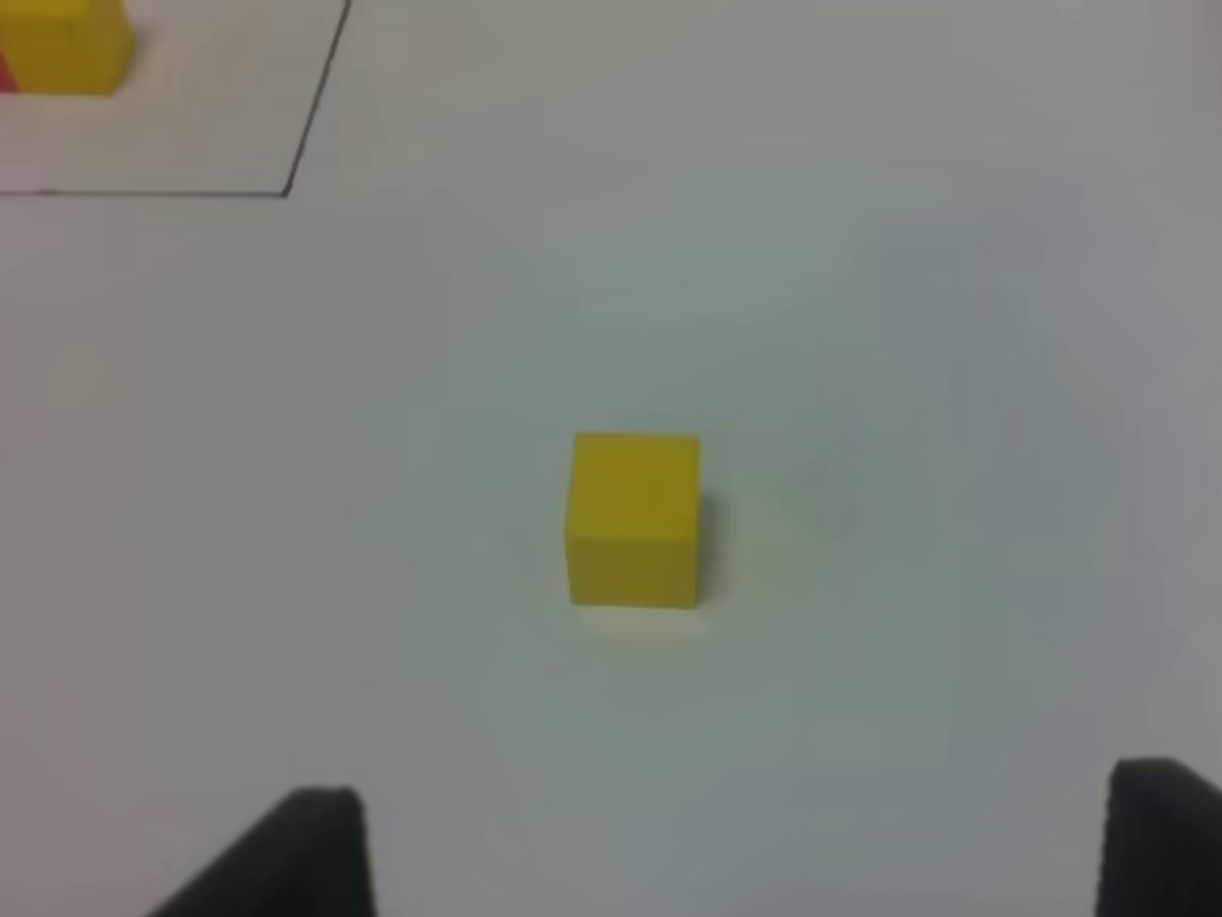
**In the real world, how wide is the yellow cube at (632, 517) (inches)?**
Approx. 1.5 inches.

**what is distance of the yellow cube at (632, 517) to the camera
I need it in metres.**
Approx. 0.383 metres.

